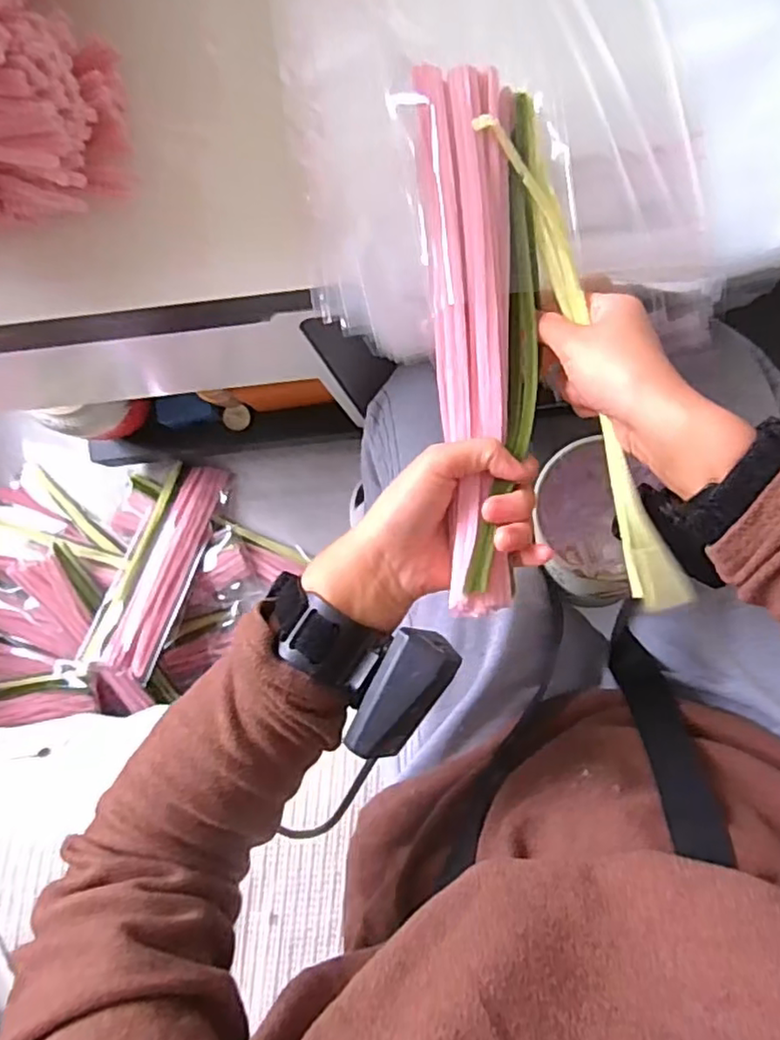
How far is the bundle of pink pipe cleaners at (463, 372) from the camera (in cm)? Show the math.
Endpoints: (453, 67), (494, 604)
True size ≈ 29.6 cm
Apparent size = √((494 - 453)² + (604 - 67)²) = 539 px
Focal length ≈ 630 px
Depth = focal length × true size / apparent size = 630 × 29.6 / 539 = 34.6 cm
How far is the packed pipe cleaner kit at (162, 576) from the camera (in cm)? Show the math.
Endpoints: (209, 466), (112, 669)
True size ≈ 30.9 cm
Apparent size = √((209 - 112)² + (669 - 466)²) = 225 px
Depth = focal length × true size / apparent size = 630 × 30.9 / 225 = 86.5 cm
